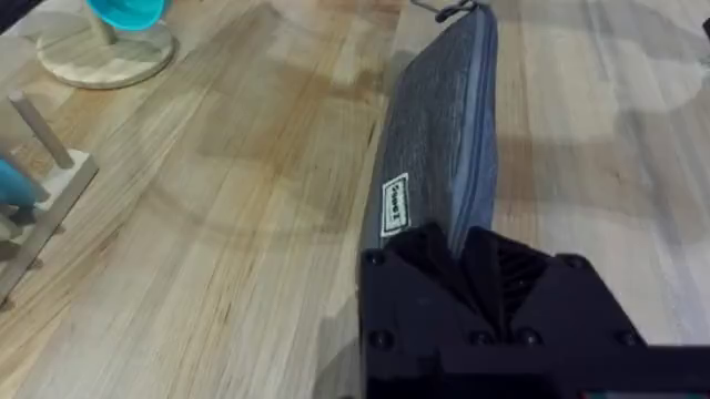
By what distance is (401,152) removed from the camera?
24.8cm

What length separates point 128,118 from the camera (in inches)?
11.86

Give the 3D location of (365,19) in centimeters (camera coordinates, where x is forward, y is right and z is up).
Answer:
(41.9, 1.4, 19.1)

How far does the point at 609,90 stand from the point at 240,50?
0.364 meters

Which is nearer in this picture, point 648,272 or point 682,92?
point 648,272

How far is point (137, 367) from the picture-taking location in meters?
0.209

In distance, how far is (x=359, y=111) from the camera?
34.0 cm

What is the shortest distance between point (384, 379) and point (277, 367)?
0.143m

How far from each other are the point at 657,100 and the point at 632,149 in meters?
0.093

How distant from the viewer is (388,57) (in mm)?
387

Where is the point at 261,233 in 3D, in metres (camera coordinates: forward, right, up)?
(0.263, -0.059, -0.019)

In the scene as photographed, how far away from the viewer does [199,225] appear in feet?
0.853

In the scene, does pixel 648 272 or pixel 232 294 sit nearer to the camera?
pixel 232 294

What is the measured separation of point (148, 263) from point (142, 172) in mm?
70

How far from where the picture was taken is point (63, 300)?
0.731ft

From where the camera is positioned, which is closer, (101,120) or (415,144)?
(415,144)

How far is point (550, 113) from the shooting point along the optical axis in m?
0.374

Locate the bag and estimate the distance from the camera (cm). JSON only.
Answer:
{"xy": [437, 144], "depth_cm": 21.4}
